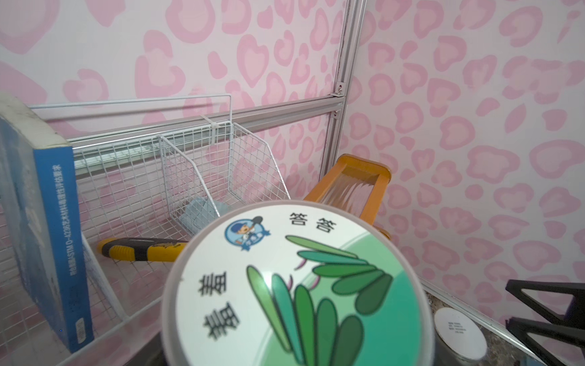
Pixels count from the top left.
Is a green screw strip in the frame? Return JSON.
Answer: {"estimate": false}
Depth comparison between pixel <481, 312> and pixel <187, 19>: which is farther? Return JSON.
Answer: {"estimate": "pixel <481, 312>"}
